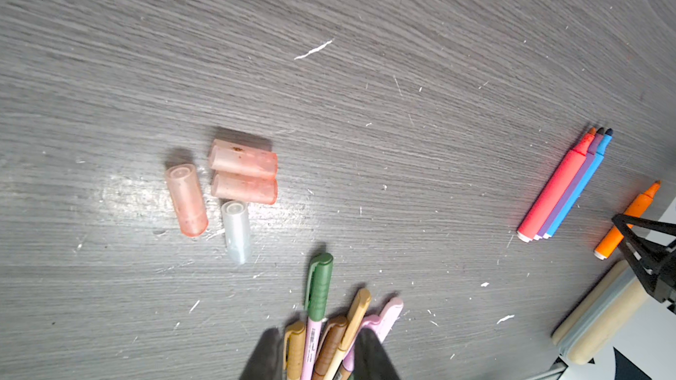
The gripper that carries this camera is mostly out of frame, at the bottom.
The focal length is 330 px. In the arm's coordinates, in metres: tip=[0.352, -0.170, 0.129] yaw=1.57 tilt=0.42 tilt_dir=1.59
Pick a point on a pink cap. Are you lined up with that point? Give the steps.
Pink cap: at (184, 188)
Spot straight below the gripper: (232, 176)
Gap right in the picture ~ -0.026 m
Gap up in the picture ~ 0.001 m
Picture right, in the arm's axes = (cos(yaw), sin(yaw)) = (cos(1.57), sin(1.57)) = (0.001, 1.000)
Picture up, in the arm's axes = (-sin(yaw), cos(yaw)) = (-1.000, 0.001)
Move = gap right * picture right + gap up * picture up = -0.026 * (0.001, 1.000) + 0.001 * (-1.000, 0.001) = (-0.001, -0.026) m
New position = tip + move = (0.352, -0.170) + (-0.001, -0.026) = (0.351, -0.196) m
Length of the move = sqrt((-0.001)**2 + (-0.026)**2) = 0.026 m
Lined up (within 0.02 m)? 0.026 >= 0.02, so no
